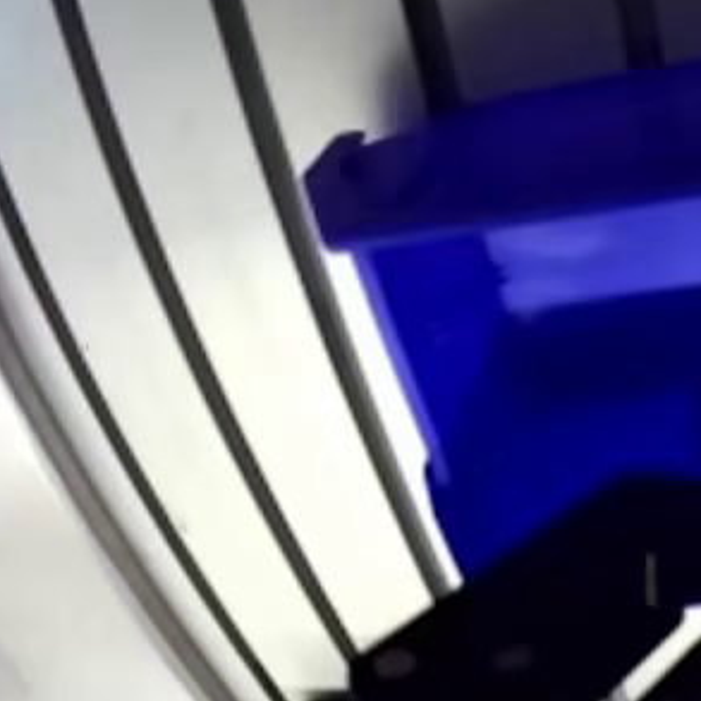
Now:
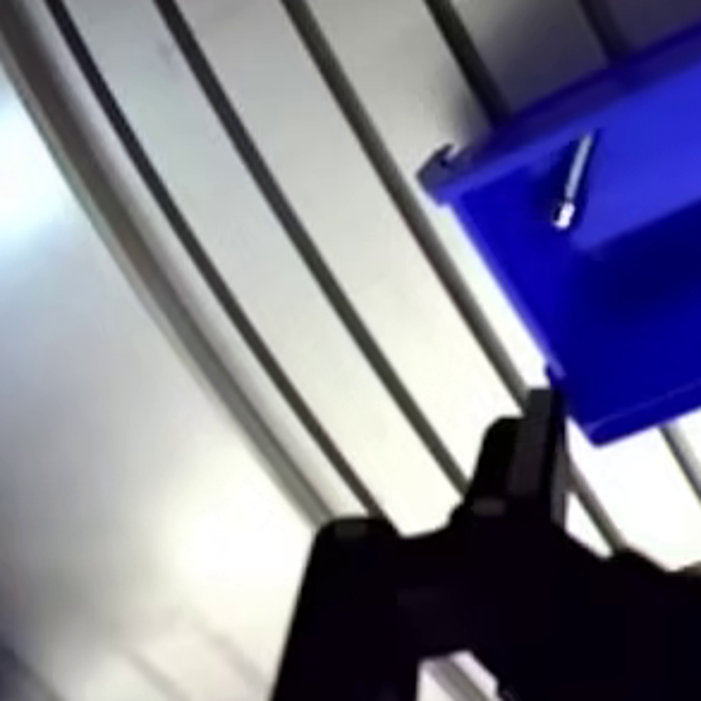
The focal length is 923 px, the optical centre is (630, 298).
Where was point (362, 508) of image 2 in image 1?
[159, 533]
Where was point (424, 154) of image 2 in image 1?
[324, 139]
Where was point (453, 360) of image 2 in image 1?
[303, 401]
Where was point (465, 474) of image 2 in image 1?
[293, 533]
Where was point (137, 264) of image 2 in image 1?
out of view
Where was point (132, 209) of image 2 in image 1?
out of view
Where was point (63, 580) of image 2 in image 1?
out of view
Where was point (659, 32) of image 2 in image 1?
out of view
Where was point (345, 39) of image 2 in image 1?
out of view
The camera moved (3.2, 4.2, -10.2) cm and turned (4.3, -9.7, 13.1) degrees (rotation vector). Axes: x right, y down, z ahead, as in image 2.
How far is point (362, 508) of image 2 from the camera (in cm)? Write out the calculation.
Match in image 1: (159, 533)
Lens distortion: too large to triangulate
Depth by eye ~ 42.1 cm
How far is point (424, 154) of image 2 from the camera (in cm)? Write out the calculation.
Match in image 1: (324, 139)
Lens distortion: too large to triangulate
Depth by eye ~ 33.7 cm
